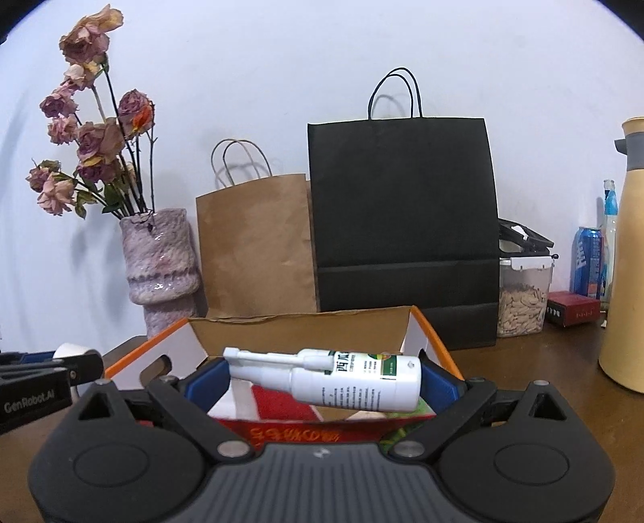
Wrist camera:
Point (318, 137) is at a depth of 14.6in.
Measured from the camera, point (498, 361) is 13.4in away.
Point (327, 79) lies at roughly 17.1in from the camera.
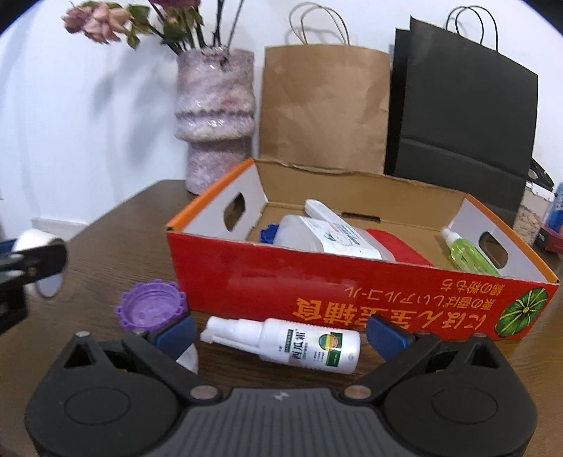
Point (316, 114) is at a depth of 14.2in.
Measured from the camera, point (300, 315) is 7.1in away.
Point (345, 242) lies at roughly 7.5in from the camera.
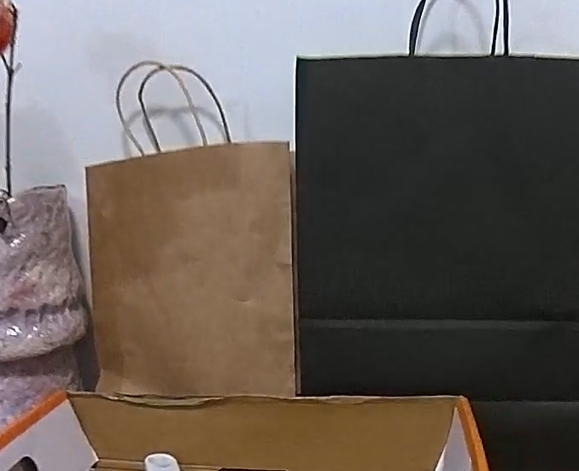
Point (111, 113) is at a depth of 24.5in.
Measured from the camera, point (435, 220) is 18.3in away.
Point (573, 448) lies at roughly 17.6in from the camera.
